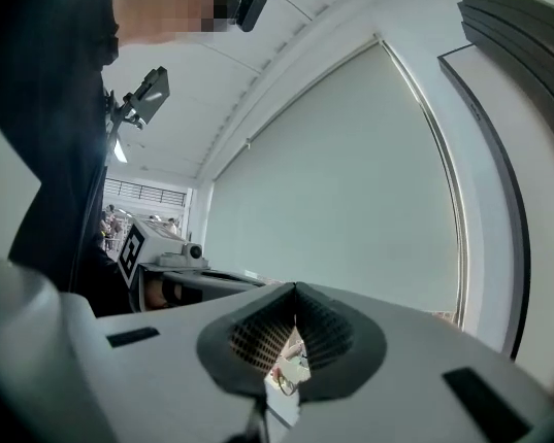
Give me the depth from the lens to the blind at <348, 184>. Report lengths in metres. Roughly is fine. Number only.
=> 0.8
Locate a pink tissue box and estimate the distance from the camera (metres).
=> Not visible.
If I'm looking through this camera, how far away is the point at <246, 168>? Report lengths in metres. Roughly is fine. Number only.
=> 1.9
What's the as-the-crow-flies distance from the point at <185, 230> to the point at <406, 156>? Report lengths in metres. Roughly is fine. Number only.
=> 5.5
